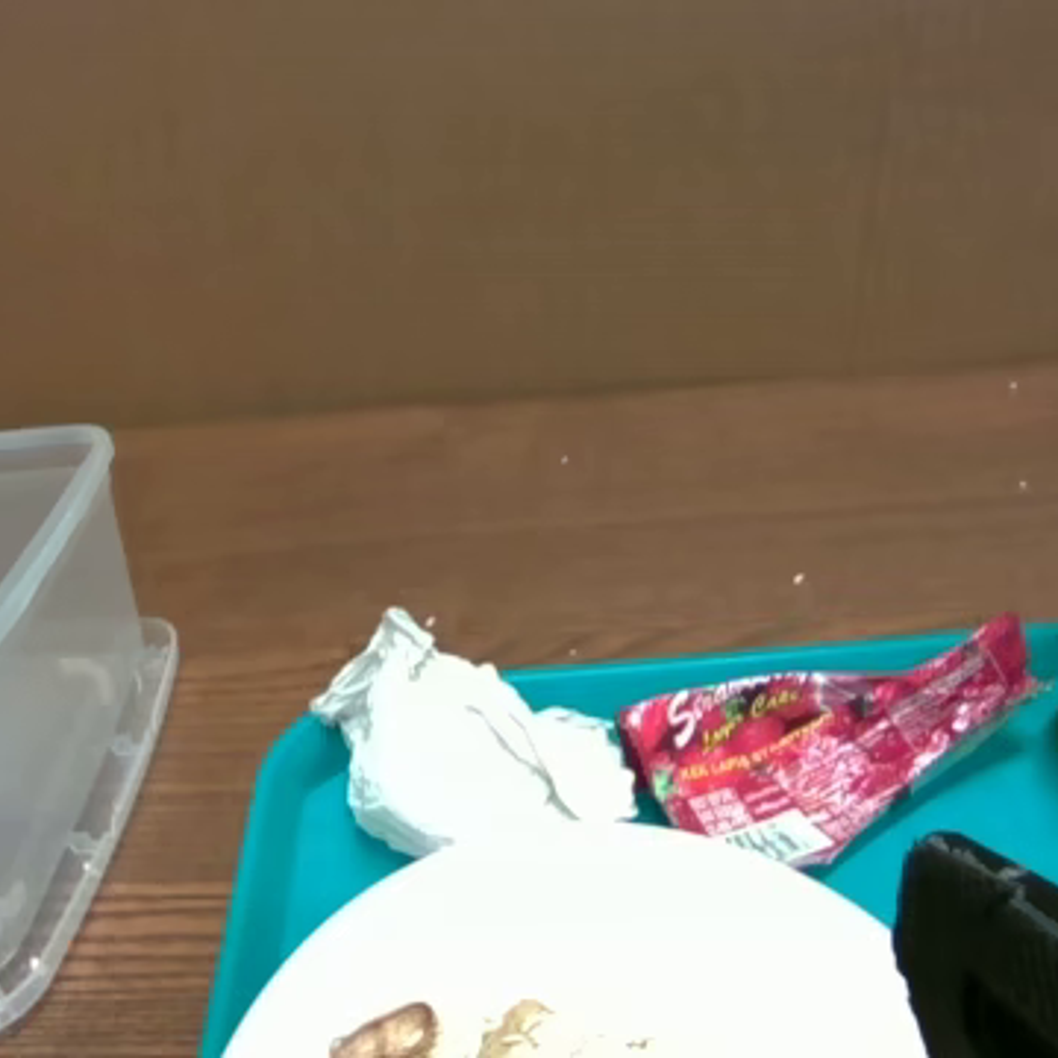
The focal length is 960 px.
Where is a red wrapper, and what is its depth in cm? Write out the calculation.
Position in the image: (780, 759)
Endpoints: (658, 799), (1001, 718)
Span in the image = √((1001 - 658)² + (799 - 718)²) = 352 px
Actual span ≈ 11.2 cm
Depth = focal length · actual span / span in the image = 960 · 11.2 / 352 = 30.5 cm
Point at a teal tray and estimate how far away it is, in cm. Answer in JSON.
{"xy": [1021, 794], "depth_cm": 29.9}
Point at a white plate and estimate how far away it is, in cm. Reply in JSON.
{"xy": [630, 924], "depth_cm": 25.6}
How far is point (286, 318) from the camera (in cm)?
60.4
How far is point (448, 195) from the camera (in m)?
0.557
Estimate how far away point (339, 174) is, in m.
0.556
